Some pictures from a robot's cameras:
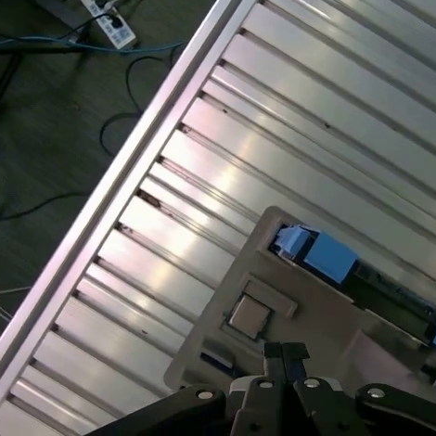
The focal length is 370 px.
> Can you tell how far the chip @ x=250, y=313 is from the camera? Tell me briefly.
I'd estimate 35.6 centimetres.
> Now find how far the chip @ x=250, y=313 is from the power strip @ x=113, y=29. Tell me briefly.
Around 121.4 centimetres, point to point.
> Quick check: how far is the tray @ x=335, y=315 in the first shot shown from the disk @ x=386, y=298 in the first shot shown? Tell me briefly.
~15.3 centimetres
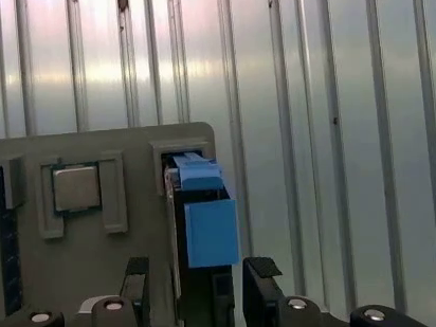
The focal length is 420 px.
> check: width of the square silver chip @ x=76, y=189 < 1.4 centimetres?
no
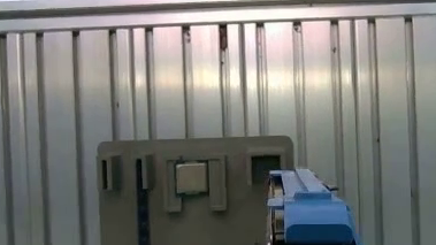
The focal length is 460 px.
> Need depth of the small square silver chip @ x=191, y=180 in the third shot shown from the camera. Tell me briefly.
Maybe 47.5 centimetres.
